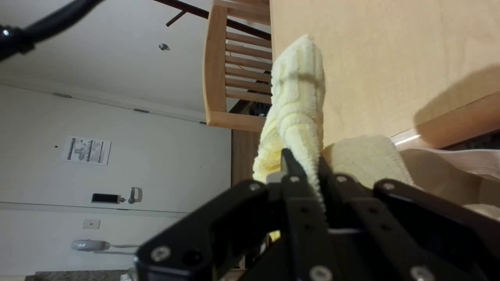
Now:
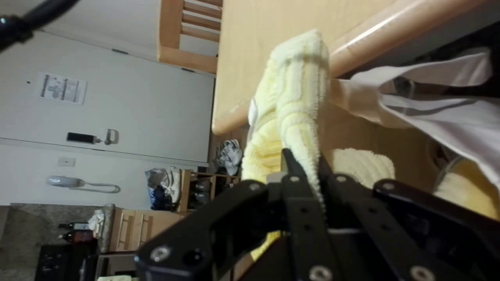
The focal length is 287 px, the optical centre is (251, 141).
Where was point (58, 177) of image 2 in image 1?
[83, 241]
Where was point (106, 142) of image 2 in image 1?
[130, 200]
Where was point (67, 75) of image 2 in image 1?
[92, 137]
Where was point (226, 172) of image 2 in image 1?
hidden
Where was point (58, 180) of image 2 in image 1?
[83, 245]
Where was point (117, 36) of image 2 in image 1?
[139, 97]
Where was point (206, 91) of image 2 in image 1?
[224, 142]
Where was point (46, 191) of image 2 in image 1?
[70, 256]
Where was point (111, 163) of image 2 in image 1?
[135, 222]
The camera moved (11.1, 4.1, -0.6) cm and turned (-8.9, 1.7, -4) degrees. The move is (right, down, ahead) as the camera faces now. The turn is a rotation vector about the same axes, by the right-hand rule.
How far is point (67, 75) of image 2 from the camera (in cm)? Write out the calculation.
Match in image 1: (92, 137)
Lens distortion: small
Corrected for the turn = (92, 137) rotated by (8.9, -1.7, 4) degrees = (80, 80)
Shift in x = 80 - 67 = 13 px
Pixels from centre = 80 - 251 = -171 px
Depth = (focal length · move right - pixels from centre · move ahead) / shift = (287 · 11.1 - (-171) · (-0.6)) / 13 = (3185.7 - 102.6) / 13 = 3083.1 / 13 = 237.2 cm
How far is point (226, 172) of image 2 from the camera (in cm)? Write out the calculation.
Match in image 1: hidden, so can't triangulate
Estimated depth ≈ 211.9 cm
